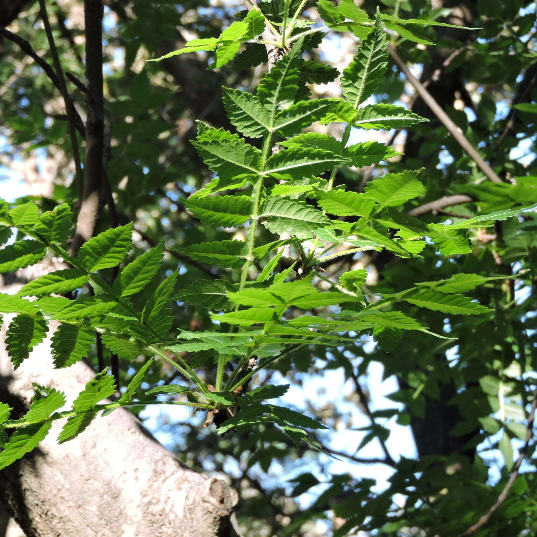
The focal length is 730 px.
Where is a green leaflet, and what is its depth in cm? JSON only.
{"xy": [364, 58], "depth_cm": 34.6}
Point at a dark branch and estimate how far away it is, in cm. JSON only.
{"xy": [440, 204], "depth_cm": 65.4}
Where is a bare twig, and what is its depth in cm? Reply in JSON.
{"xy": [2, 31], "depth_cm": 49.2}
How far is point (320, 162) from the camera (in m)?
0.34
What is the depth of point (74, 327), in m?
0.36
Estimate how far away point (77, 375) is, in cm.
44.0
